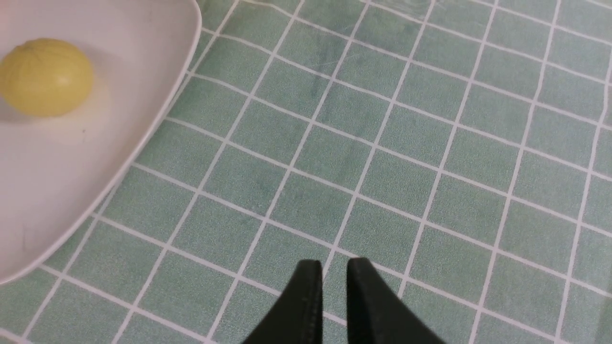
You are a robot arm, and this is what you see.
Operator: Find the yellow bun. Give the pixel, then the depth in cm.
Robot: (x=45, y=77), 27.2 cm
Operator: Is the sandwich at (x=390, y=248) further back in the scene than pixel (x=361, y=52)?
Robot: I can't answer that: there isn't a sandwich in the photo.
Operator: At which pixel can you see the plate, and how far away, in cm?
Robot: (x=58, y=167), 29.1 cm
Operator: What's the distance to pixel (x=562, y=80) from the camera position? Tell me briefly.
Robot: The camera is 33.7 cm from pixel (x=562, y=80).
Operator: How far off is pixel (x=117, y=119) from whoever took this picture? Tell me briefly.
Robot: Somewhere near 30.6 cm.
